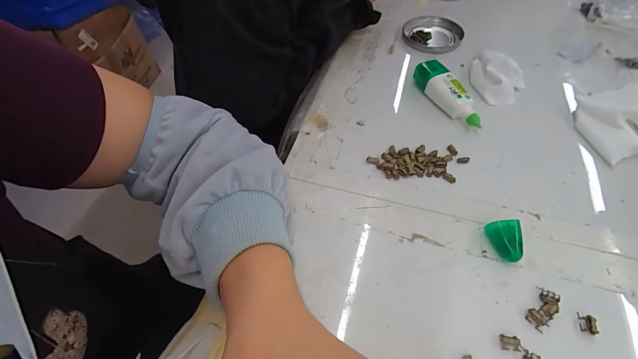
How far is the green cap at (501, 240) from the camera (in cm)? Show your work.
Opposite edges: (509, 219), (508, 262)
Real size ~ 3.3 cm
Size in the image = sqrt((509 - 508)**2 + (262 - 219)**2) = 43 px
Focal length ~ 320 px
Distance = focal length * real size / size in the image = 320 * 3.3 / 43 = 24.6 cm
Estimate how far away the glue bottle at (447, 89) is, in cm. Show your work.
Opposite edges: (415, 66), (481, 127)
Real size ~ 9.6 cm
Size in the image = sqrt((481 - 415)**2 + (127 - 66)**2) = 90 px
Distance = focal length * real size / size in the image = 320 * 9.6 / 90 = 34.1 cm
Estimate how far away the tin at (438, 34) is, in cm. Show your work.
Opposite edges: (402, 29), (464, 37)
Real size ~ 8.5 cm
Size in the image = sqrt((464 - 402)**2 + (37 - 29)**2) = 63 px
Distance = focal length * real size / size in the image = 320 * 8.5 / 63 = 43.2 cm
